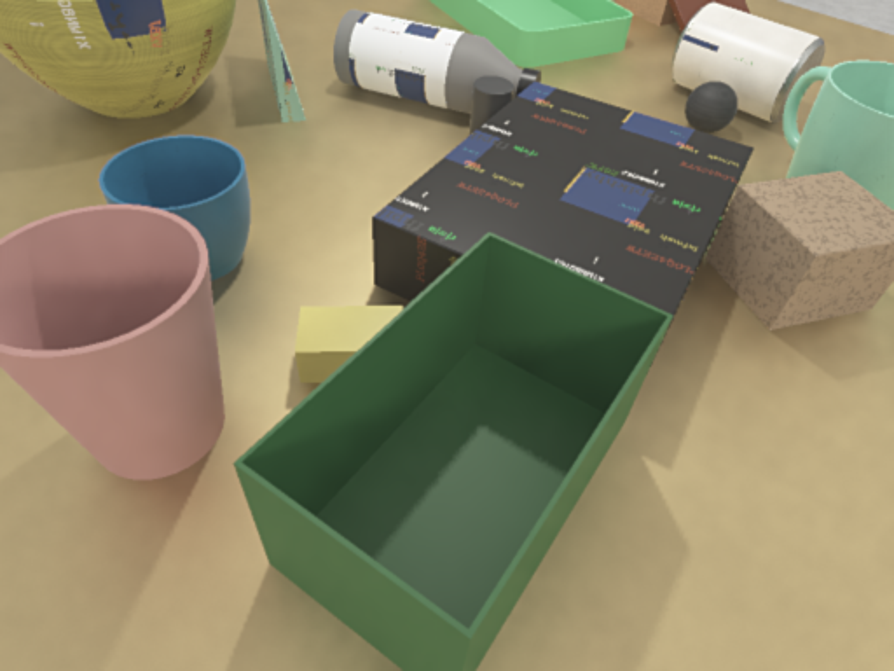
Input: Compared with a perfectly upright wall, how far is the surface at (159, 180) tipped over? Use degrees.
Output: ~7°
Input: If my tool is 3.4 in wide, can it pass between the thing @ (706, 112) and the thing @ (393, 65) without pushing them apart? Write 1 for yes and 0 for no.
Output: 1
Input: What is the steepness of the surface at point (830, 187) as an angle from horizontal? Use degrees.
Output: ~0°
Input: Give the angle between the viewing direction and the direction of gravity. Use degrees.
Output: ~44°
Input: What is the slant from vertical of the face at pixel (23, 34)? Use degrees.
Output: ~10°
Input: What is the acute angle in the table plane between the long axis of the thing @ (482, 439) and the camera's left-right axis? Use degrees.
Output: ~55°
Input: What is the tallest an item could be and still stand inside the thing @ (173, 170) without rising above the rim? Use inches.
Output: ~2.4 in
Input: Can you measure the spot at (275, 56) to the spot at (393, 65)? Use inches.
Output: ~3.9 in
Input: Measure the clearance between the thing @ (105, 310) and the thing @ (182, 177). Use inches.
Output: ~2.1 in
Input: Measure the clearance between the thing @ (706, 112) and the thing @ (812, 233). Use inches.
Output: ~5.6 in
